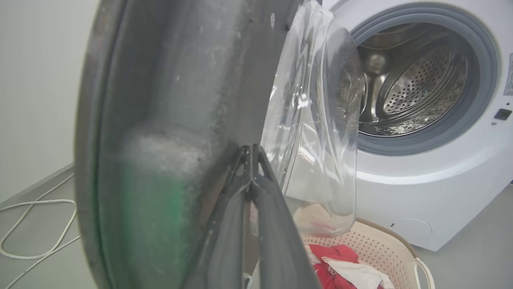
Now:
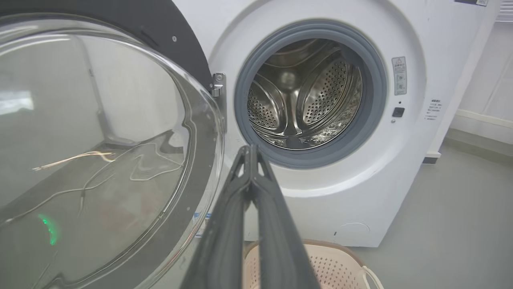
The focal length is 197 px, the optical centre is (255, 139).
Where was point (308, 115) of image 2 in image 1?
[390, 104]
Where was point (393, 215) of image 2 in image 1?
[464, 223]
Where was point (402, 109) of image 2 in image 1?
[508, 111]
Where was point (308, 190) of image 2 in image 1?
[376, 176]
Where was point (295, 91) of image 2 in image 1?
[382, 76]
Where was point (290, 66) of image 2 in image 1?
[382, 48]
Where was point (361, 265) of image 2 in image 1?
[415, 256]
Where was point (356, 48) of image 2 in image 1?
[470, 38]
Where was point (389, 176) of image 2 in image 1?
[473, 180]
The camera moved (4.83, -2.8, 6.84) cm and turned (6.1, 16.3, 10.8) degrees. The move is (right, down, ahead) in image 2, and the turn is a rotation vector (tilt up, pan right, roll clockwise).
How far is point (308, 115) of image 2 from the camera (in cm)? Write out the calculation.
In image 1: (390, 104)
Lens distortion: small
Without the rotation = (390, 104) rotated by (-6.1, -16.3, -10.8) degrees = (313, 112)
Shift in x = 313 - 308 = 5 px, too small to triangulate
Depth ≈ 81.2 cm
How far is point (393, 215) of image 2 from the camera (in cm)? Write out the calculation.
In image 1: (464, 223)
Lens distortion: too large to triangulate
Depth ≈ 56.3 cm
